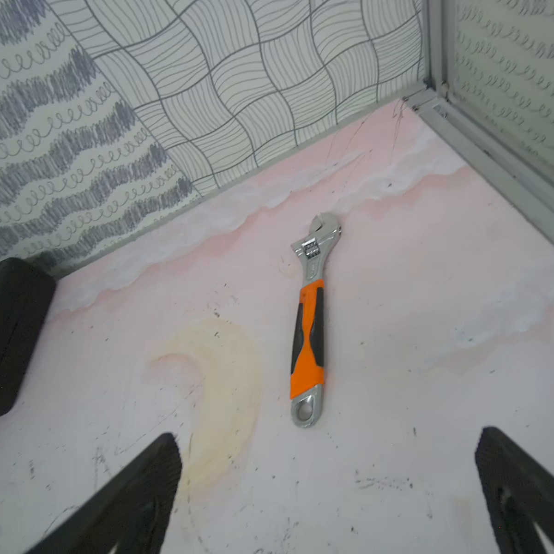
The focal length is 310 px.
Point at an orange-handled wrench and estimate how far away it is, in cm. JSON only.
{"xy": [311, 249], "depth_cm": 32.5}
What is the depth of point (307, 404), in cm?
24.7
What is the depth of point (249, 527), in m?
0.22
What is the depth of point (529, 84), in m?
0.34
